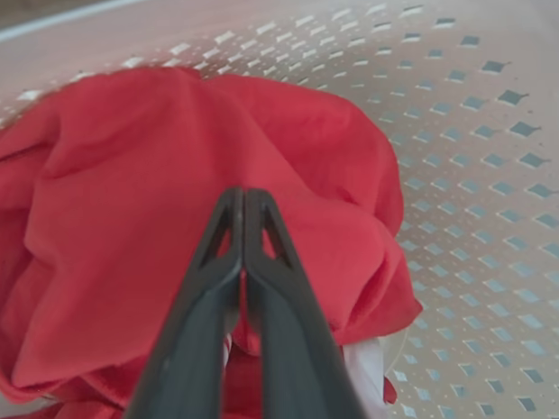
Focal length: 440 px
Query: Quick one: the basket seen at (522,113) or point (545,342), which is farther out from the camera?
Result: Point (545,342).
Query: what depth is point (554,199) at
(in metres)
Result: 0.176 metres.
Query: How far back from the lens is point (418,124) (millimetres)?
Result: 200 millimetres.
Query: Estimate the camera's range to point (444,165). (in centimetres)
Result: 20.4 centimetres.
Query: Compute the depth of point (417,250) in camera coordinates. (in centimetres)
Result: 23.8 centimetres.
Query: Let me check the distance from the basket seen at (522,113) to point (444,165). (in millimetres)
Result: 44 millimetres.
